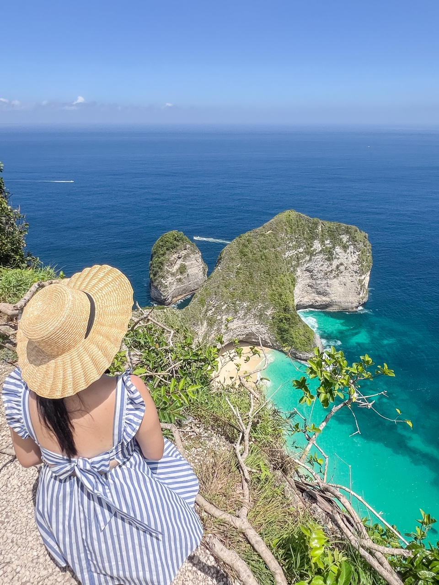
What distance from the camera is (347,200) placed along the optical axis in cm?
7688

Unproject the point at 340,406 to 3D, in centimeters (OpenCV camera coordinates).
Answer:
(156, 147, 429)

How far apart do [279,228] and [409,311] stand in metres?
16.3

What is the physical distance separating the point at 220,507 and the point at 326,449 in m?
18.8

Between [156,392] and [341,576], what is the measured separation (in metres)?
2.94

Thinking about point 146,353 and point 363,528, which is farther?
point 146,353

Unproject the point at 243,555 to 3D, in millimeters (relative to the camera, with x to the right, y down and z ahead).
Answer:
(248, 2670, 3363)

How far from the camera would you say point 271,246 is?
98.7ft

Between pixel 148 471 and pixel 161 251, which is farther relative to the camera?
pixel 161 251

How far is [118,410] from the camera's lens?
2.21 m

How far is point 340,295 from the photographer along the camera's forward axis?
34344 mm

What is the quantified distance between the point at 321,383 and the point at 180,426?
7.25 ft

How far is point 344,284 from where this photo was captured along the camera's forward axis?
33844 millimetres

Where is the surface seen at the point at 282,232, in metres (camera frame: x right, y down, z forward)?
(5.90, -5.64, 31.11)

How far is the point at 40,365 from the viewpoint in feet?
6.58

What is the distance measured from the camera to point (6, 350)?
21.5 feet

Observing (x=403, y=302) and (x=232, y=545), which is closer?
(x=232, y=545)

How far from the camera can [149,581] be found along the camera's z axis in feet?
8.82

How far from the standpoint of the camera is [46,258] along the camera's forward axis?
44031 millimetres

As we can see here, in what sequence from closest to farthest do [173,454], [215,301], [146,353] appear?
[173,454]
[146,353]
[215,301]

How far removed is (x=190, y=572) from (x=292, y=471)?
6.28ft

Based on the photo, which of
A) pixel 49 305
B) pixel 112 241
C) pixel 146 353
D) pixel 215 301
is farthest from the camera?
pixel 112 241

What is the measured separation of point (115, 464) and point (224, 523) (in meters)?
1.84
